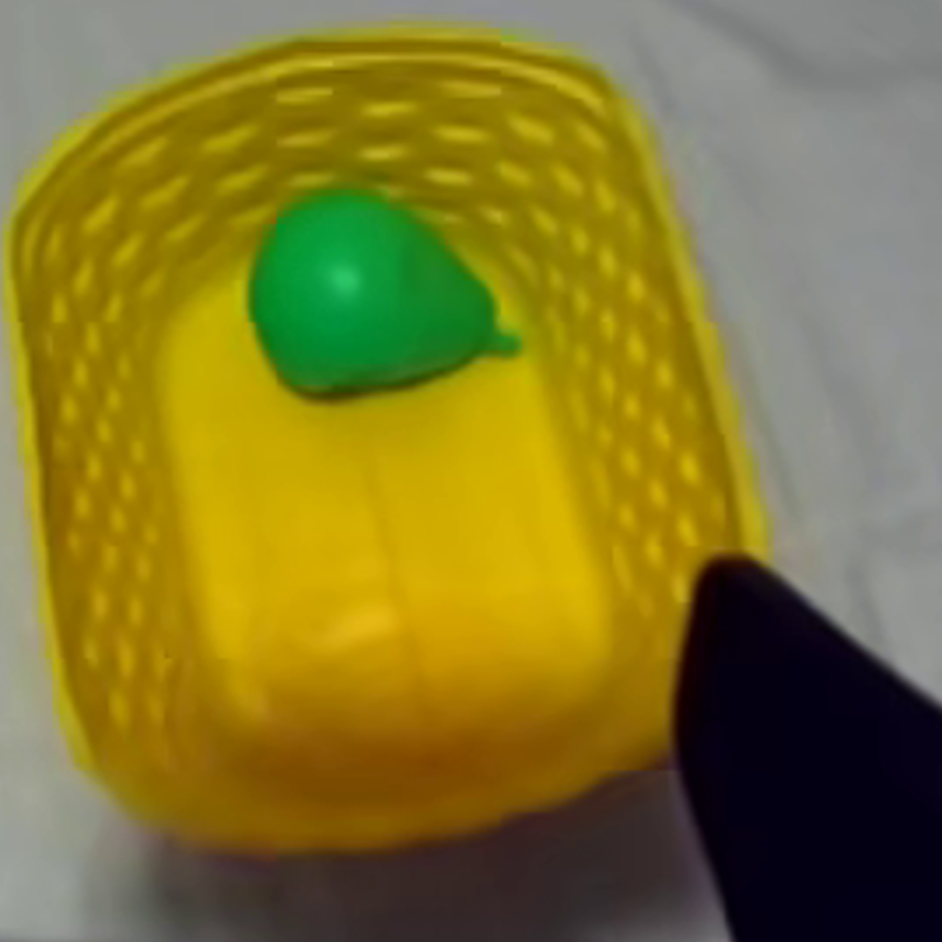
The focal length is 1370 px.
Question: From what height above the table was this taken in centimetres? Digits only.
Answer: 41.7

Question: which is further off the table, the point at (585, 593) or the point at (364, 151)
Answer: point at (364, 151)

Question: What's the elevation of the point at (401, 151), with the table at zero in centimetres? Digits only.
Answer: 5.3

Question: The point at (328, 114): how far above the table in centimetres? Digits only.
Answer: 7.4

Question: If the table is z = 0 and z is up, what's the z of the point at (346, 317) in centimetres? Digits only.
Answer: 4.8

